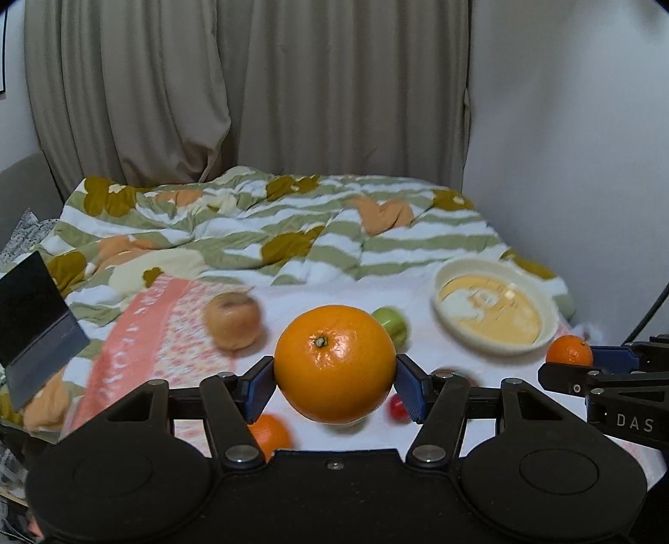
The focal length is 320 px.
Query: Determine the additional camera distance of point (540, 140) over point (571, 125).
(A) 16.0 cm
(B) 27.6 cm
Result: (A) 16.0 cm
Query: How far apart, point to point, are point (299, 383) and point (326, 214)?
(A) 358.2 cm
(B) 700.2 cm
(C) 93.7 cm
(D) 183.2 cm
Result: (C) 93.7 cm
Query: From the viewpoint of this shot, is point (597, 392) under 7 cm away?
(A) No
(B) Yes
Result: (A) No
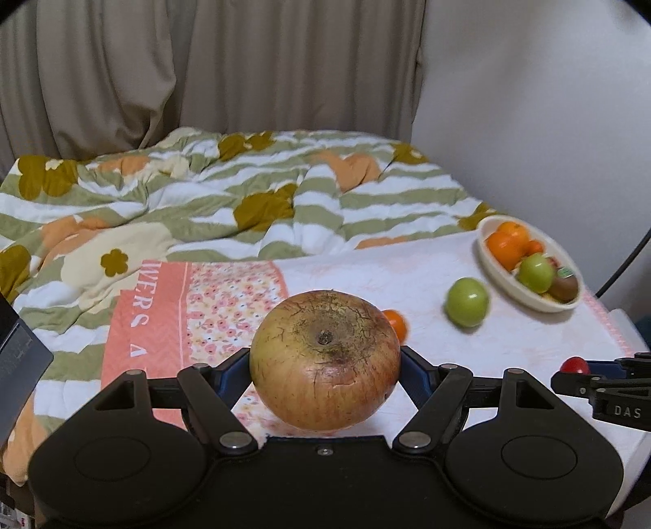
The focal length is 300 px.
Query: Determine the additional camera distance of point (456, 142) over point (163, 227).
(A) 89.8 cm
(B) 48.2 cm
(C) 167.4 cm
Result: (B) 48.2 cm
Query: How far apart, point to point, are point (154, 232) and point (285, 84)?
(A) 94.2 cm
(B) 146.9 cm
Result: (A) 94.2 cm
Query: From the viewpoint of this shot, is point (285, 84) under 300 cm away?
(A) Yes
(B) No
Result: (A) Yes
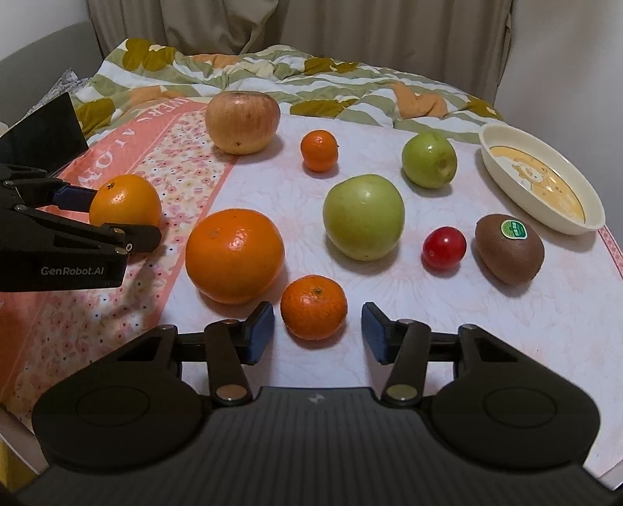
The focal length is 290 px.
Query: Determine the additional camera distance of point (419, 83) over point (223, 258).
(A) 88.6 cm
(B) 60.1 cm
Result: (A) 88.6 cm
Query: How far apart, point to point, are point (153, 209) and point (419, 83)?
(A) 213.6 cm
(B) 119.2 cm
(C) 383.0 cm
Result: (B) 119.2 cm
Query: From the viewpoint of this shot, is point (153, 209) under 10 cm away?
(A) No
(B) Yes
Result: (A) No
